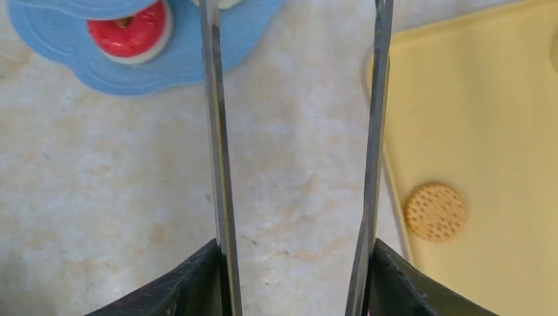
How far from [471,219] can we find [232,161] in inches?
8.21

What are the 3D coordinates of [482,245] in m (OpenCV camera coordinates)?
(0.170, 0.073, 0.331)

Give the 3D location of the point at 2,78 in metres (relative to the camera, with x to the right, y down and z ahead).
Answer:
(-0.253, -0.072, 0.401)

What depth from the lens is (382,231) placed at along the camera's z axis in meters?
0.346

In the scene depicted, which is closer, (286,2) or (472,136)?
(472,136)

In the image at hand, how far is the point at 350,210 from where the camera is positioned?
1.152 ft

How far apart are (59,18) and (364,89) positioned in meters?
0.275

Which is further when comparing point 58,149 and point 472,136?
point 58,149

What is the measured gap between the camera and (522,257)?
32.6cm

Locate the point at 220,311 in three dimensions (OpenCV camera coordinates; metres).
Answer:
(-0.018, 0.048, 0.127)

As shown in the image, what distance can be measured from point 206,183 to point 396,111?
0.174 m

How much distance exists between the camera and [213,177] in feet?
1.209

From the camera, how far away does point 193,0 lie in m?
0.365

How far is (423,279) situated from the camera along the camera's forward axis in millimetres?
99

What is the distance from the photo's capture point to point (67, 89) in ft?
1.287

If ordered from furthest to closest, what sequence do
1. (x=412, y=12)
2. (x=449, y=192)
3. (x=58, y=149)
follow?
(x=58, y=149)
(x=412, y=12)
(x=449, y=192)

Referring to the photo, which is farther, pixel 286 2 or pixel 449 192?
pixel 286 2

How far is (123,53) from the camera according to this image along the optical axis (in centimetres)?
35.4

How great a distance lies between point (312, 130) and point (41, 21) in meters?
0.256

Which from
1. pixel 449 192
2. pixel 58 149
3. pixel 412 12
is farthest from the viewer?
pixel 58 149

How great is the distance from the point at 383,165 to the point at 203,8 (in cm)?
19.8

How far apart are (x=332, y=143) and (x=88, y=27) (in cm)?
22.4

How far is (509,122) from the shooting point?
334 mm
